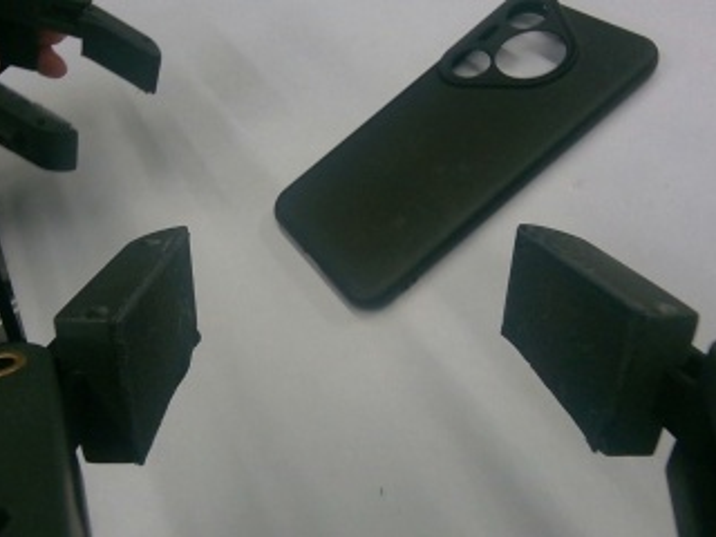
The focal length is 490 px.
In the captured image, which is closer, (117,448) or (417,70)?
(117,448)

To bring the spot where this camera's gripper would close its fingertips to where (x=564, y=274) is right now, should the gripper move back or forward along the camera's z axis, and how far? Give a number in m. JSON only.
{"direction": "back", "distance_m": 0.022}

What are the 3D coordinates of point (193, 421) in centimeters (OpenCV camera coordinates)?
(-6.9, 6.4, 19.9)

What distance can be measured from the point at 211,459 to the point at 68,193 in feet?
0.666

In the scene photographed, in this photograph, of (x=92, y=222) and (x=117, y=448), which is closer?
(x=117, y=448)

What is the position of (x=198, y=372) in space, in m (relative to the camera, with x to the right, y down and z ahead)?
(-0.071, 0.046, 0.209)

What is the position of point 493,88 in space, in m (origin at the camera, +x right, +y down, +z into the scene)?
(0.059, -0.079, 0.218)

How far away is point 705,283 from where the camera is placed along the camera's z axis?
0.170 metres

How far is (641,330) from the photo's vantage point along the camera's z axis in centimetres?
7.6

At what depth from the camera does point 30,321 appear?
0.830 feet

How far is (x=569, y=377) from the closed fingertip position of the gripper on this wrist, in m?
0.046

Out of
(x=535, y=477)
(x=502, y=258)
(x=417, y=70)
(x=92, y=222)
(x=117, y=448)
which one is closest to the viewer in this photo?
(x=117, y=448)

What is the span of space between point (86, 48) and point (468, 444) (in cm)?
23.9

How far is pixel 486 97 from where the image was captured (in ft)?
0.713

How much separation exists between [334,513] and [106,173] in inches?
9.44

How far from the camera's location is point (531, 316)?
0.102 metres

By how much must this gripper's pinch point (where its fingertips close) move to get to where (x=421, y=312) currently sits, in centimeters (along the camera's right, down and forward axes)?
(2.5, 1.1, 8.0)

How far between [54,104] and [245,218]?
221 mm

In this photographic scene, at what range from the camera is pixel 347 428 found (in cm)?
18.0

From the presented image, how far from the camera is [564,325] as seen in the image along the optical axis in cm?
9.2

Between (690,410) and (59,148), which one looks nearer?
(690,410)

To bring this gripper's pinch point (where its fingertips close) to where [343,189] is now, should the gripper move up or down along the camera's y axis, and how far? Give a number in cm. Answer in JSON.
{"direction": "up", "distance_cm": 4.2}

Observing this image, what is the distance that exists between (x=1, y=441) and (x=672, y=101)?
0.790 ft

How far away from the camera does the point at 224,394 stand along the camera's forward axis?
0.658 ft

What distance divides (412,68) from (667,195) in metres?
0.132

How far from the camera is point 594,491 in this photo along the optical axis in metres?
0.152

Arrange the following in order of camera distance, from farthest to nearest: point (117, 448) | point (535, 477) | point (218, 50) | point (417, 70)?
point (218, 50), point (417, 70), point (535, 477), point (117, 448)
